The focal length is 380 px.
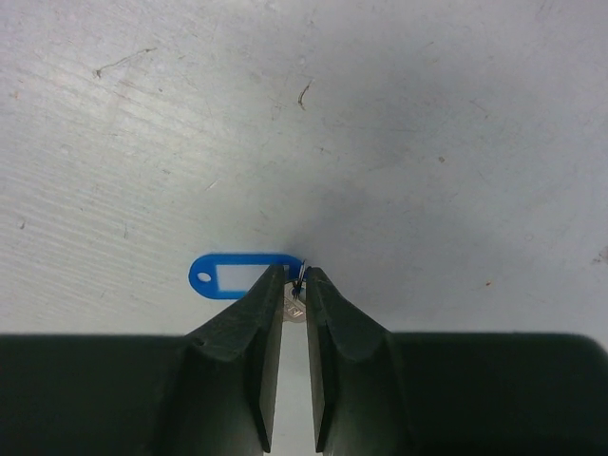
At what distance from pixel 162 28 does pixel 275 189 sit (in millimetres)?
63

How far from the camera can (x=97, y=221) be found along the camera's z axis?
14.3cm

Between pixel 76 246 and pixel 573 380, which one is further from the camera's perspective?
pixel 76 246

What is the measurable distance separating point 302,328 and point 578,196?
0.410ft

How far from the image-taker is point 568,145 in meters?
0.13

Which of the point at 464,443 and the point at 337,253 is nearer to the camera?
the point at 464,443

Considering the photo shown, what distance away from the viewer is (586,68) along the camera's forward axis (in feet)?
0.40

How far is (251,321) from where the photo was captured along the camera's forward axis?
8.9 centimetres

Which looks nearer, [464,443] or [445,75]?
[464,443]

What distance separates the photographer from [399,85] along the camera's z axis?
0.403 ft

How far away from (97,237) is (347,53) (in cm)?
11.5

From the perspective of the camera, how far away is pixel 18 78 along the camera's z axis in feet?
0.39

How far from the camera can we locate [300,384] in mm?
189

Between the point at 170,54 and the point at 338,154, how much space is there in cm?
6.3

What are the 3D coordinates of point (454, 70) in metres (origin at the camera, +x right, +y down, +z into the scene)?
(0.050, -0.051, 0.121)

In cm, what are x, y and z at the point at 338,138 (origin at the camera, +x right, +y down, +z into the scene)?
(1.3, -3.1, 13.1)

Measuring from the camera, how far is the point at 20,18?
0.362 ft
